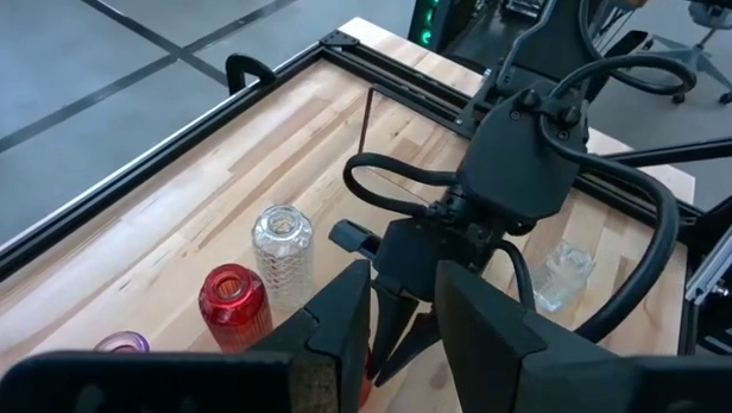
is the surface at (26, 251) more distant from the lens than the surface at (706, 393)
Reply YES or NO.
YES.
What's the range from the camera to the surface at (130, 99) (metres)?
1.871
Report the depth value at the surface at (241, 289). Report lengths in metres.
0.291
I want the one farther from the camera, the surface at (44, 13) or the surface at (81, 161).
surface at (44, 13)
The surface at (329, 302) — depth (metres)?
0.076
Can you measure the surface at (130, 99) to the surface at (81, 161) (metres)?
0.420
